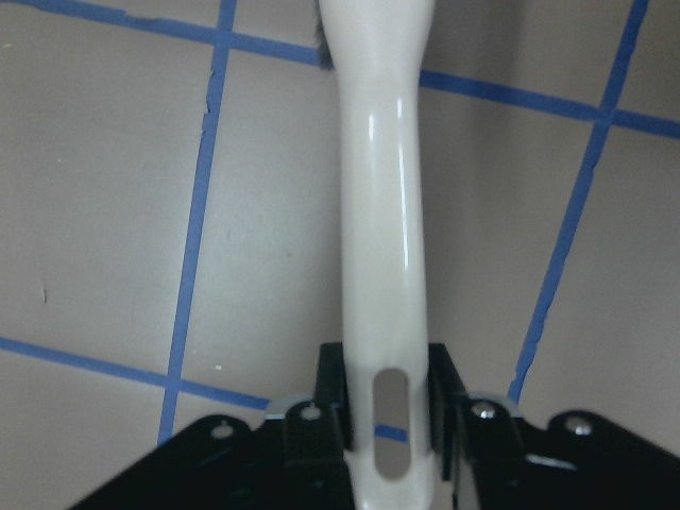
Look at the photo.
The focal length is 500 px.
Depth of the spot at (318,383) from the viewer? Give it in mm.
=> 131 millimetres.
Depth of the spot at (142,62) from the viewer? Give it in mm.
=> 317 millimetres.
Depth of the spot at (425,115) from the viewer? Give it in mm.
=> 311 millimetres.
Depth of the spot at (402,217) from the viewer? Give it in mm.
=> 144 millimetres.
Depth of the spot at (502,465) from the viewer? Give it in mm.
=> 93 millimetres.
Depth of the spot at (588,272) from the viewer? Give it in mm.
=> 322 millimetres.
